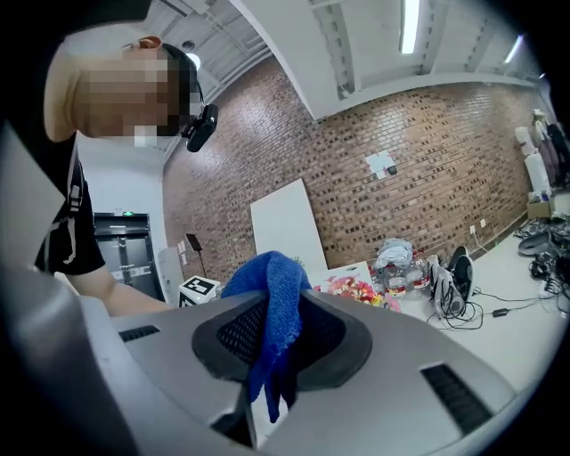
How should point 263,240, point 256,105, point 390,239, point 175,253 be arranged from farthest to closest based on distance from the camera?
point 175,253
point 256,105
point 263,240
point 390,239

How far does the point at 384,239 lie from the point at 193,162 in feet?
14.314

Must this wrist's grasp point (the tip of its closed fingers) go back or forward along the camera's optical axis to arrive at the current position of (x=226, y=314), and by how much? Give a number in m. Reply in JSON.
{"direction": "back", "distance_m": 0.040}

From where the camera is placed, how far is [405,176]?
120.6 cm

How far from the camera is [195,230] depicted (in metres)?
2.883

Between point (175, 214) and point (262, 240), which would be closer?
point (262, 240)

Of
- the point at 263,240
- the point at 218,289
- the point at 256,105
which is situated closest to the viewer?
the point at 218,289

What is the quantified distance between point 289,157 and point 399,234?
5.774ft

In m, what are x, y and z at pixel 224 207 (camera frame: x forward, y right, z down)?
(2.397, -1.129, -0.288)

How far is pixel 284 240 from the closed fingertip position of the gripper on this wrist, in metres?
1.549

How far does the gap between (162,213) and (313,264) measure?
5508mm

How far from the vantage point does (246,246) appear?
2.166 meters

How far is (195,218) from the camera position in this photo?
9.455 ft

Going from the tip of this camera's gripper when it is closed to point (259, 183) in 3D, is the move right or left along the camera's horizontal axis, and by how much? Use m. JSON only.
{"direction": "left", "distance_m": 0.391}

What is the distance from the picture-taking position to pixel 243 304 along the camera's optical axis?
2.92 inches

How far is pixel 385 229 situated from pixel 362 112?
5.202ft

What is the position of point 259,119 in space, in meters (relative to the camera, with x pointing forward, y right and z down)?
(2.093, -0.464, -1.908)

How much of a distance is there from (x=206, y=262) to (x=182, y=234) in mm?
1353

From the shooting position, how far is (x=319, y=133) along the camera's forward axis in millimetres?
1641

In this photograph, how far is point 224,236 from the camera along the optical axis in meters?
2.397

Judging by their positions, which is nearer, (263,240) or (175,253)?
(263,240)

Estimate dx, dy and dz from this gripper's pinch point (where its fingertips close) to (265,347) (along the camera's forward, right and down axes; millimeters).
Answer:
(-37, -6, 29)

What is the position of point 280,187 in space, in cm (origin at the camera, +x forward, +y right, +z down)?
(189.8, -6.8, -51.7)

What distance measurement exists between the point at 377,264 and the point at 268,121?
264.1 centimetres

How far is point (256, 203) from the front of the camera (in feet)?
6.570

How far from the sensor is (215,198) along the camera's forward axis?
253.5 centimetres
